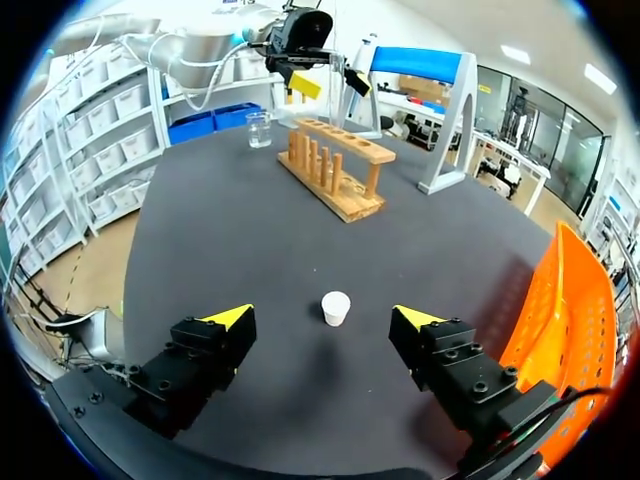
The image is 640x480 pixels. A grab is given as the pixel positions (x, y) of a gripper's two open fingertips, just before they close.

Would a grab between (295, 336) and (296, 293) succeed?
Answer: No

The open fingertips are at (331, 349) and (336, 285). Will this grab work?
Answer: Yes

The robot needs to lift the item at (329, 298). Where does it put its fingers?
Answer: [[308, 311], [359, 318]]

